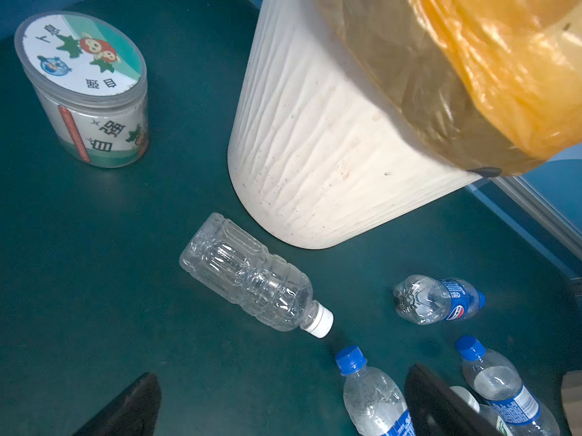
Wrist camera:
What's the spacing between the jaw tips and the white cap at <318, 329>? Reply in plain English.

16.1 centimetres, roughly.

